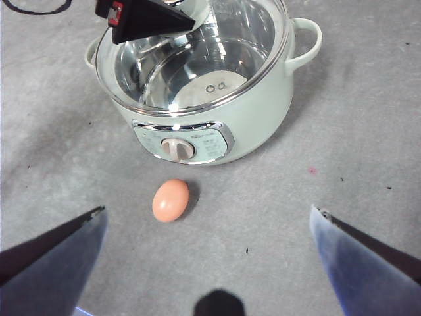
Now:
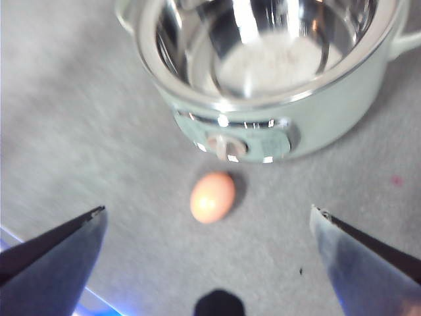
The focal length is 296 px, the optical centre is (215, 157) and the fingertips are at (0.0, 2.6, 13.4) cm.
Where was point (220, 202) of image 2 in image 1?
[177, 202]
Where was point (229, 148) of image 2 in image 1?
[180, 149]
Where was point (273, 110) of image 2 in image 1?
[208, 111]
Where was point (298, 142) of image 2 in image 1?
[233, 141]
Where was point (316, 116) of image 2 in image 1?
[241, 118]
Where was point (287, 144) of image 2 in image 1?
[223, 142]
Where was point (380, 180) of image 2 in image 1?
[300, 172]
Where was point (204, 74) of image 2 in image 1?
[159, 102]
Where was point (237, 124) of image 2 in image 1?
[183, 128]
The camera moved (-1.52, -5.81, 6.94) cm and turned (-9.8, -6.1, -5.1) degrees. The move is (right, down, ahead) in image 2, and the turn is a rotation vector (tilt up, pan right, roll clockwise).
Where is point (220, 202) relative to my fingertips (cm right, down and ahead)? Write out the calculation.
Same point in image 1: (177, 202)
Lens distortion: small
With the camera's turn undone = (177, 202) rotated by (9.8, 6.1, 5.1) degrees = (207, 149)
Disparity in y = 149 - 202 = -53 px
Pixels from centre = 149 - 157 = -8 px
Depth = (focal length × move down - pixels from centre × move ahead) / disparity = (296 × (-5.81) - (-8) × 6.94) / (-53) = (-1719.76 - (-55.52)) / (-53) = -1664.24 / (-53) = 31.4 cm
Right of the camera = (x - centre x) × depth / focal length = (220 - 215) × 31.4 / 296 = 0.5 cm
Down from the camera = (y - centre y) × depth / focal length = (202 - 157) × 31.4 / 296 = 4.8 cm
From the fingertips = (right, down, depth) - fingertips = (0.5, 4.8, 31.4) - (0.0, 2.6, 13.4) = (0.5, 2.2, 18.0) cm
Between the fingers? no
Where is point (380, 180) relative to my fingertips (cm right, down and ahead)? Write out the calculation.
Same point in image 1: (300, 172)
Lens distortion: small
With the camera's turn undone = (300, 172) rotated by (9.8, 6.1, 5.1) degrees = (336, 130)
Disparity in y = 130 - 180 = -50 px
Pixels from centre = 130 - 157 = -27 px
Depth = (focal length × move down - pixels from centre × move ahead) / disparity = (296 × (-5.81) - (-27) × 6.94) / (-50) = (-1719.76 - (-187.38)) / (-50) = -1532.38 / (-50) = 30.6 cm
Right of the camera ≈ 16.9 cm
Down from the camera ≈ 2.4 cm
From the fingertips = (right, down, depth) - fingertips = (16.9, 2.4, 30.6) - (0.0, 2.6, 13.4) = (16.9, -0.2, 17.2) cm
Between the fingers? no
